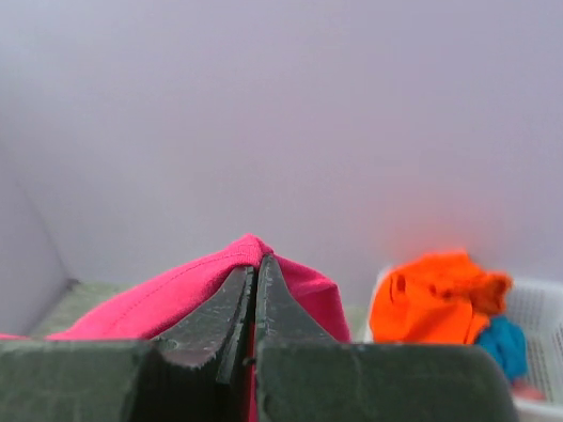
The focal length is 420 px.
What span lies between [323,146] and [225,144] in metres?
0.18

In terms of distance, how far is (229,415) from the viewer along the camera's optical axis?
0.06m

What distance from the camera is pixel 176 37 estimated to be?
682 millimetres

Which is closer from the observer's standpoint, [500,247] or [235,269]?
[235,269]

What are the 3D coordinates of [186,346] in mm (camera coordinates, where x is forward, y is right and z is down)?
(72, -16, 23)

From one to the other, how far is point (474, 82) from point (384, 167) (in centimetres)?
18.9

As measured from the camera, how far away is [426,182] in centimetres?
72.0

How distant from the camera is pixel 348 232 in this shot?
2.683 ft

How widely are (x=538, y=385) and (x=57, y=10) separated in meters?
1.03

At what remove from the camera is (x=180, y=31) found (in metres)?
0.68

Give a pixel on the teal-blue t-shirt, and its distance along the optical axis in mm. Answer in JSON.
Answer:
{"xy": [505, 344], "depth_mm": 646}

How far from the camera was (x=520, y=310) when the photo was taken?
0.78m

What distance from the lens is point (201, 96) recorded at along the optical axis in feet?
2.40

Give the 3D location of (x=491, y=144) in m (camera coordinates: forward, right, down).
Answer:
(0.657, 0.328, -0.103)

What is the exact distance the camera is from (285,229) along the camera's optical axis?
0.85 m

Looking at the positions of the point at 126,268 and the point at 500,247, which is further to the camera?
the point at 126,268

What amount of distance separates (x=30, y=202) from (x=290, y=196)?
2.172ft

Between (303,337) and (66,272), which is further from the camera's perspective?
(66,272)
